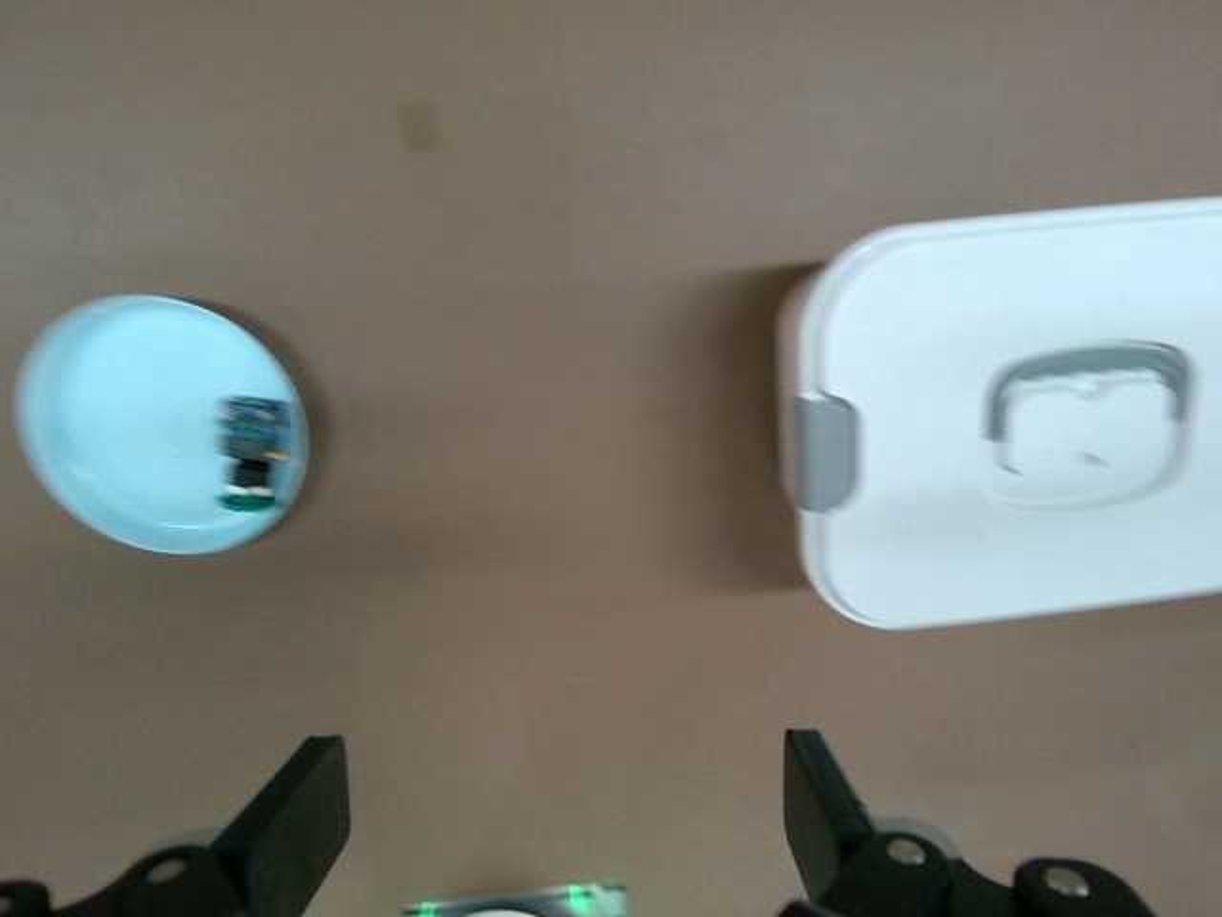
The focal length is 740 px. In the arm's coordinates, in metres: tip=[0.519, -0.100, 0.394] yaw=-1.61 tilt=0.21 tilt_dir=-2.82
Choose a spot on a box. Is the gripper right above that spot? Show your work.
Box: at (1011, 411)
Going straight down, the gripper lands at: (560, 396)
Error right in the image ~ 0.255 m
Error up in the image ~ 0.013 m, after correcting for the viewing angle (in raw pixels, the point is below the landing spot)
Image right, in the arm's axes = (cos(yaw), sin(yaw)) = (cos(-1.61), sin(-1.61)) = (-0.039, -0.999)
Image up, in the arm's axes = (-sin(yaw), cos(yaw)) = (0.999, -0.039)
Move = error right * image right + error up * image up = 0.255 * (-0.039, -0.999) + 0.013 * (0.999, -0.039) = (0.003, -0.255) m
New position = tip + move = (0.519, -0.100) + (0.003, -0.255) = (0.522, -0.355) m
Distance to move = sqrt(0.003**2 + (-0.255)**2) = 0.255 m
Lined up (within 0.02 m)? 0.255 >= 0.02, so no
